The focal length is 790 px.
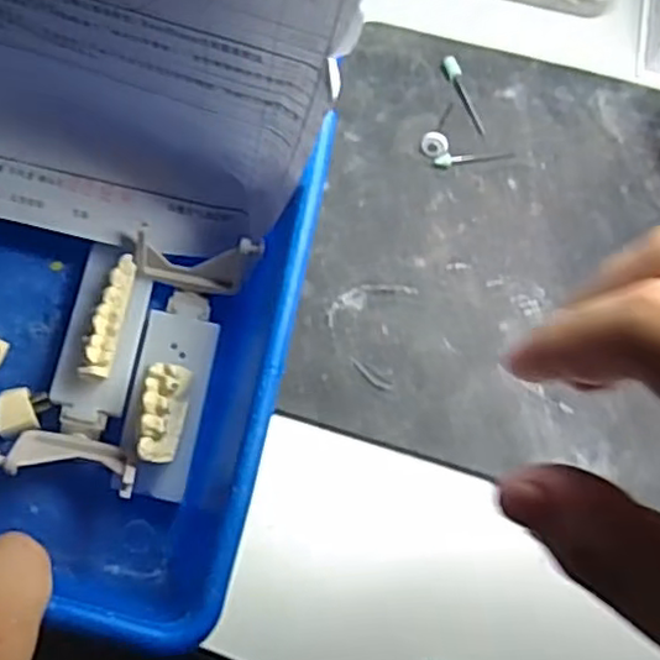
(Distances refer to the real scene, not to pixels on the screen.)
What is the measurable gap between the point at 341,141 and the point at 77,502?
0.723 ft

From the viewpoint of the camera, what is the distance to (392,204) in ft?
1.24

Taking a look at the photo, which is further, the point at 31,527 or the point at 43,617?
the point at 31,527

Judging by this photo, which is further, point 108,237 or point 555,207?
point 555,207

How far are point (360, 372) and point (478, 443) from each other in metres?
0.05

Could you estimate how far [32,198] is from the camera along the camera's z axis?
0.27 m

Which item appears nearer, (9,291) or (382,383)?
(9,291)

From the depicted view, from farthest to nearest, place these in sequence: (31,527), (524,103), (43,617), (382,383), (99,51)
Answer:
(524,103) → (382,383) → (31,527) → (99,51) → (43,617)

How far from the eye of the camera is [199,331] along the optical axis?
277 millimetres

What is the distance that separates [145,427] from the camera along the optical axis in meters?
0.25

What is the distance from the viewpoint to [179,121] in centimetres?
26.5

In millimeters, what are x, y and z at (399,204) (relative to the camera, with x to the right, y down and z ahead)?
(33, -60, 379)

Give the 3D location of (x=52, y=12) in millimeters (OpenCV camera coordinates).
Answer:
(-82, -94, 218)

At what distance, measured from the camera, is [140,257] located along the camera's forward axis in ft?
0.89

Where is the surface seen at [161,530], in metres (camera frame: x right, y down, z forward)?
(-0.057, 0.068, 0.268)

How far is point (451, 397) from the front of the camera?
33.6cm

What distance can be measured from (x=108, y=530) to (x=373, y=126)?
0.24 m

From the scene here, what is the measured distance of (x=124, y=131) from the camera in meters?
0.27

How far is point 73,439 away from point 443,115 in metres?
0.26

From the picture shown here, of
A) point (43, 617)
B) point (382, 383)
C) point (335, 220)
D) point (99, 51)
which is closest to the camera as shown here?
point (43, 617)

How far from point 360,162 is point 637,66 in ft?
0.61

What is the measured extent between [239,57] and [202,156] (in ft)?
0.19

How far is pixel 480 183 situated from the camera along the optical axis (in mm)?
392
